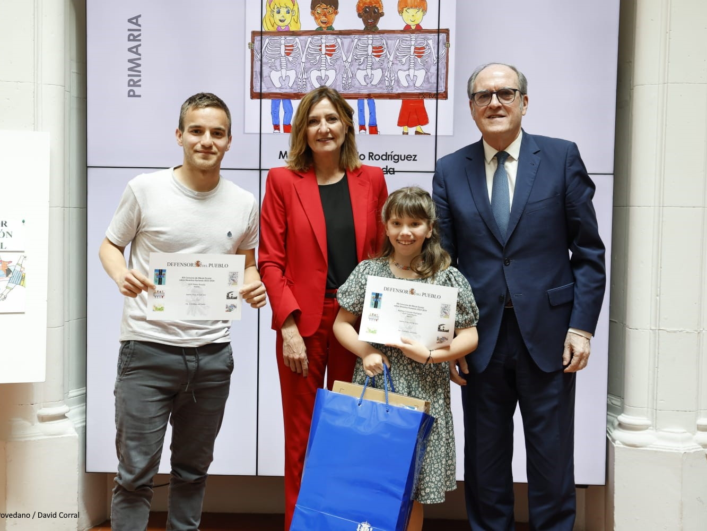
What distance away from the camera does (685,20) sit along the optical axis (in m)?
3.32

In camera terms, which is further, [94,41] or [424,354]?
[94,41]

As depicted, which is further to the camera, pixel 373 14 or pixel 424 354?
pixel 373 14

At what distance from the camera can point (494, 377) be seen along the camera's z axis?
8.58 feet

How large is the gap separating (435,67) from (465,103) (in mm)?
256

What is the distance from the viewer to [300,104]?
2688mm

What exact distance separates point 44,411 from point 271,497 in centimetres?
142

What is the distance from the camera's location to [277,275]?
2687mm

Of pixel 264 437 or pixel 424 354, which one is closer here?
pixel 424 354

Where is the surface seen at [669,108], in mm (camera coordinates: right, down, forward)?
(1602, -795, 3330)

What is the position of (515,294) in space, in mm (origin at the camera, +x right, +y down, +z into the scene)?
(628, 114, 2534)

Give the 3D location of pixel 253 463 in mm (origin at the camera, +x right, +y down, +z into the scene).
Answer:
(-564, 1114, 3653)

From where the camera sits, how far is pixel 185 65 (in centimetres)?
358

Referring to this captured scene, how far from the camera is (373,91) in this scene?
11.6ft

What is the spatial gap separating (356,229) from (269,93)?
125 centimetres

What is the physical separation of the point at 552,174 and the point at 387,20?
147 cm

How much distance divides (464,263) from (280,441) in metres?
1.65

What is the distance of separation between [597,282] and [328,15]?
202 centimetres

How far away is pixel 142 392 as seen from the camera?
2508 mm

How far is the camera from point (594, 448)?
3536 millimetres

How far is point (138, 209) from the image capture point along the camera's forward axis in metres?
2.49
